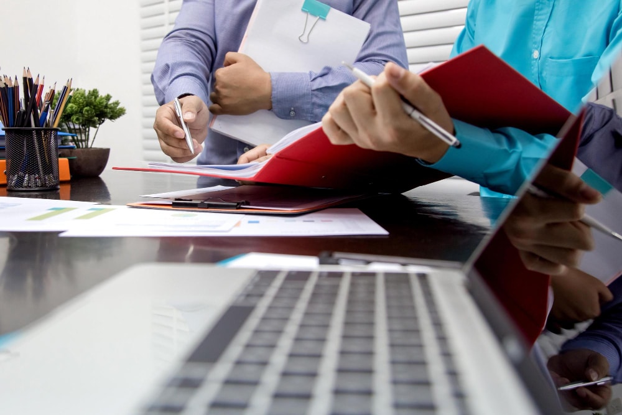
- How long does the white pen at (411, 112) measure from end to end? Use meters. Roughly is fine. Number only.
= 0.12
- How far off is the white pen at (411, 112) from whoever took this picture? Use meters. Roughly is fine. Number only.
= 0.55
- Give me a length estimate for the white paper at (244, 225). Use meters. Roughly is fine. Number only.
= 0.29
